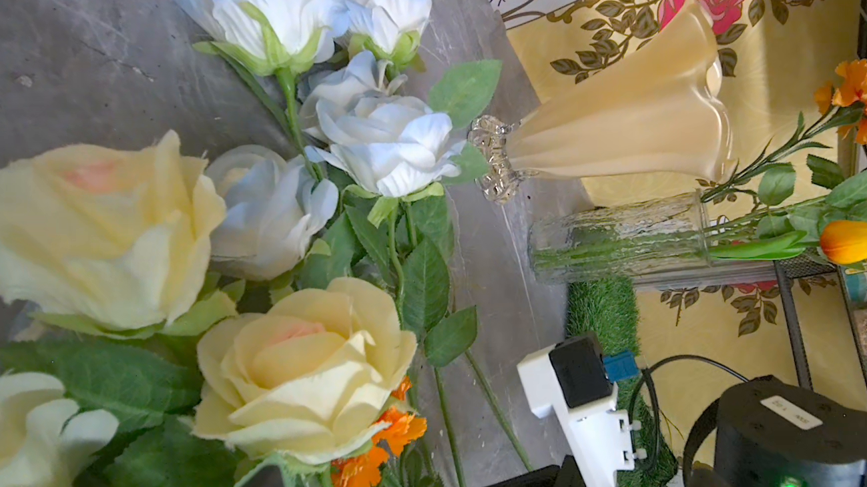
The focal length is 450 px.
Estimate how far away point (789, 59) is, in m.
0.582
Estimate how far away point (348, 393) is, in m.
0.161
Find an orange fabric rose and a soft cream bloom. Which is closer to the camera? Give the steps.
Orange fabric rose: at (855, 241), depth ≈ 35.7 cm
Soft cream bloom: at (81, 229), depth ≈ 12.2 cm
Comparison: 12.2 < 35.7
Answer: soft cream bloom
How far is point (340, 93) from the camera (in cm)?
26.3
